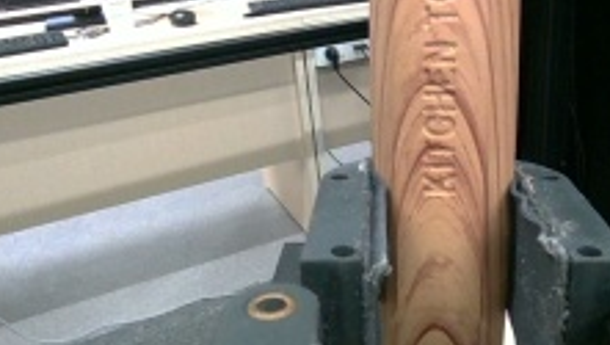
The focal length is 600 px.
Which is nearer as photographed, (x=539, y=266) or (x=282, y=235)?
(x=539, y=266)

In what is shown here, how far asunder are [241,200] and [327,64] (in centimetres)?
83.4

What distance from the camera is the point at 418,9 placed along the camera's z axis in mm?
91

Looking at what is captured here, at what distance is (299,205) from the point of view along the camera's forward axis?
2.110m

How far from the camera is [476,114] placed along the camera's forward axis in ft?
0.300

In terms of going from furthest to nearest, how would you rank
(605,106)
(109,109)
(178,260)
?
(178,260)
(109,109)
(605,106)

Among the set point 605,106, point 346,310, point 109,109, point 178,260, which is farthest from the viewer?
point 178,260

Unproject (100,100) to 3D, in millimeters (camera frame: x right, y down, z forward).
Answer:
(-497, -178, 1571)

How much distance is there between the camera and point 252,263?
198.4cm

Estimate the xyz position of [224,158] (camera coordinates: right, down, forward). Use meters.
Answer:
(-0.218, -0.039, 1.752)

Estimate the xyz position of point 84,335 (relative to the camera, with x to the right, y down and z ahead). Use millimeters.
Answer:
(-596, 448, 1748)

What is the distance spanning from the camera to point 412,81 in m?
0.093

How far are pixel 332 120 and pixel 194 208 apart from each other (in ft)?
2.619

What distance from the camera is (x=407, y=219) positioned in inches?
3.75

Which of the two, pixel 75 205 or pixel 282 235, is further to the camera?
pixel 282 235

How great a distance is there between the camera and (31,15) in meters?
1.831

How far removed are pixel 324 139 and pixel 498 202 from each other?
68.74 inches

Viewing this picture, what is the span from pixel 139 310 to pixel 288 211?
0.644 metres

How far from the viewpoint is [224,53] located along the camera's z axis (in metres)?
1.185

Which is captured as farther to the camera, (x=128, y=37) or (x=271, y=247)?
(x=271, y=247)

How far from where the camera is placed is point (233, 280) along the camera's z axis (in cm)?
191.0

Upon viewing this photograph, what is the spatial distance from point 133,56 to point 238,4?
824mm

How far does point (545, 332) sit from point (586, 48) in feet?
3.933
